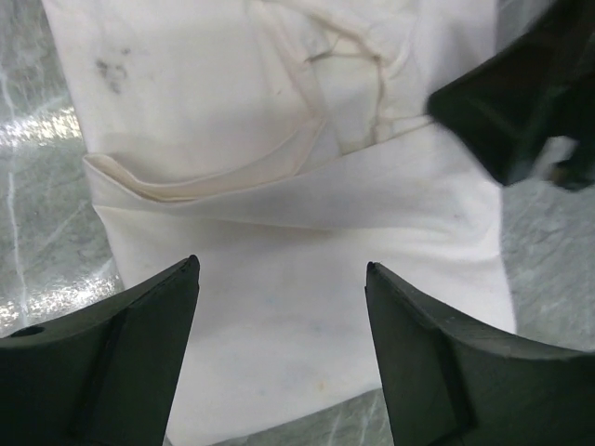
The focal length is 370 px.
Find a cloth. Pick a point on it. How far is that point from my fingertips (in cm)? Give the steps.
Where the fingertips would meet: at (281, 268), depth ≈ 14.9 cm
Cloth: at (263, 143), depth ≈ 20.9 cm
Ahead = object depth − fingertip depth = 20.9 − 14.9 = 6.0 cm
Right of the fingertips ≈ -1.3 cm
Down from the fingertips ≈ -6.5 cm
Total distance = √(ahead² + right² + down²) = √(6.0² + (-1.3)² + (-6.5)²) = 8.9 cm
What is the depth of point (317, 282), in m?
0.240
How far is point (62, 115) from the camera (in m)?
0.174
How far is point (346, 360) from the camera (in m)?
0.252
